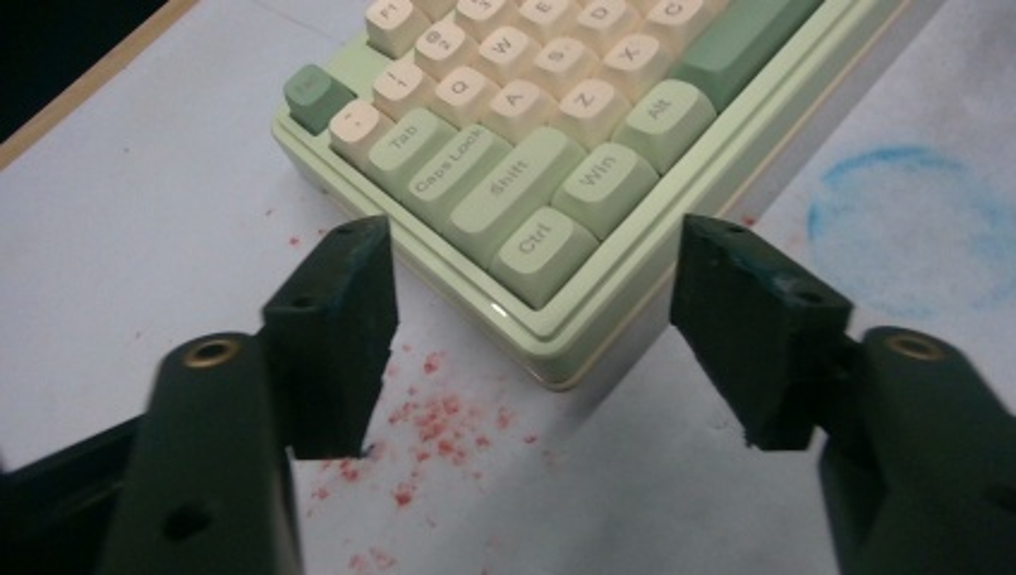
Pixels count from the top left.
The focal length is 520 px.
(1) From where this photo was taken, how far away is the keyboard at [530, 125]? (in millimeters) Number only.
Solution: 144
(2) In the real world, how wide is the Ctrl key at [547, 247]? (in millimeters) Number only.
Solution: 22
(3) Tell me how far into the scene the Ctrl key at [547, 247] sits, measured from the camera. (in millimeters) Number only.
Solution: 121
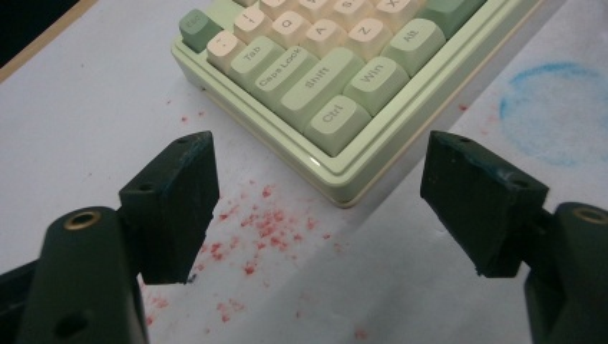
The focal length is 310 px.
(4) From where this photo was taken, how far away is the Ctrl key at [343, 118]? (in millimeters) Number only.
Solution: 119
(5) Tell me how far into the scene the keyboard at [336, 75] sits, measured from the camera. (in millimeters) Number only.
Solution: 128
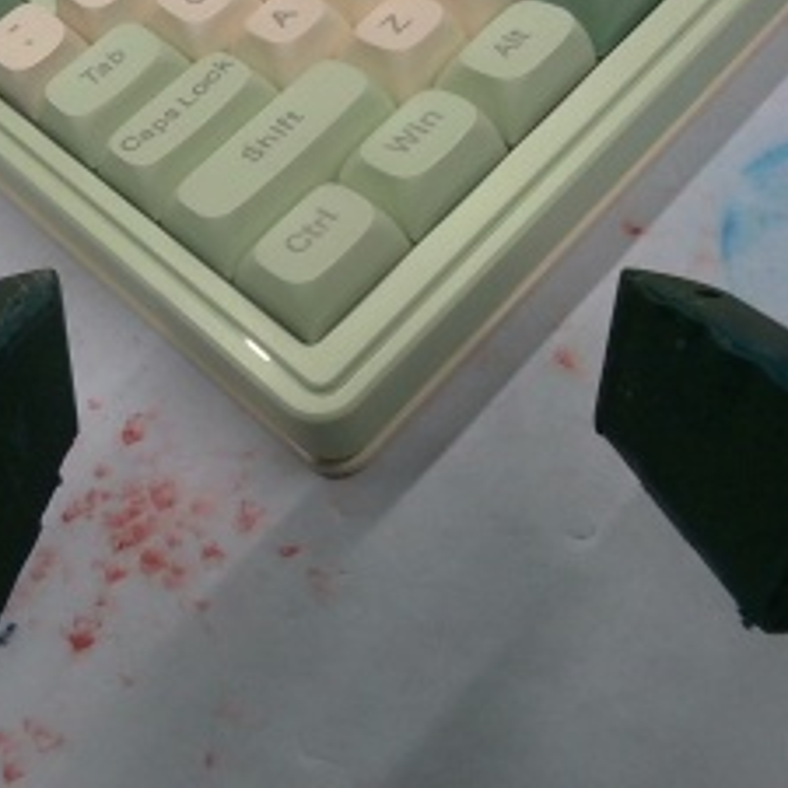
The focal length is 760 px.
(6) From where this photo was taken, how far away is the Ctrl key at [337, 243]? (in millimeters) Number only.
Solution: 112
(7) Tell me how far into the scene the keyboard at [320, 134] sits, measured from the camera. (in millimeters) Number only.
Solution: 121
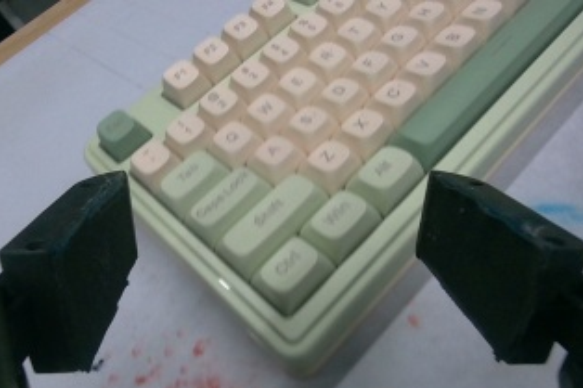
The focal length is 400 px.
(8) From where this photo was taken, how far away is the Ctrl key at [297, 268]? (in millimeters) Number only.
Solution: 124
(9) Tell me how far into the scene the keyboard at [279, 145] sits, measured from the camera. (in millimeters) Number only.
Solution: 152
